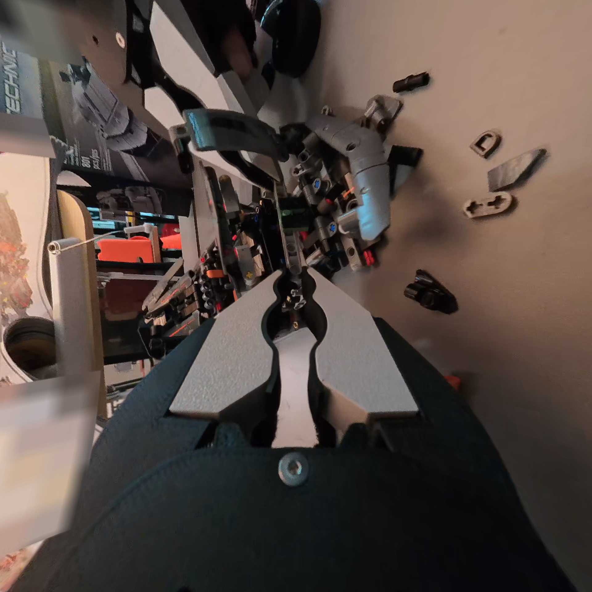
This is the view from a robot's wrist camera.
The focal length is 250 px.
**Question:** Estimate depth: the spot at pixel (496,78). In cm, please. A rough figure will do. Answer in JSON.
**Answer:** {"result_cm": 9}

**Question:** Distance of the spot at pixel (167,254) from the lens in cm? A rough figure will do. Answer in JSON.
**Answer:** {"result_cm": 191}

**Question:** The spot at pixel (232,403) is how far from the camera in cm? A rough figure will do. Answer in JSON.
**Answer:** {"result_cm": 6}

